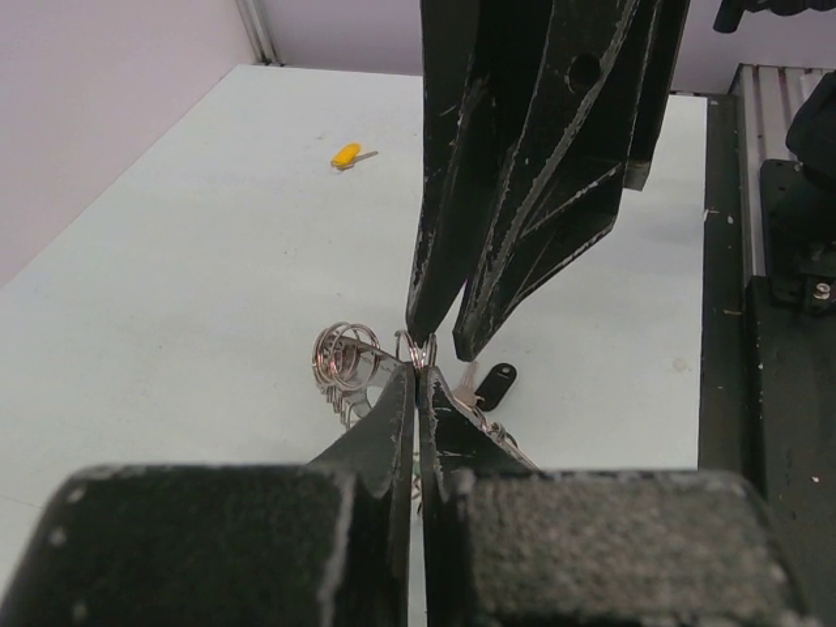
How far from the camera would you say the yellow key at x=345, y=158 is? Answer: Roughly 63.5 centimetres
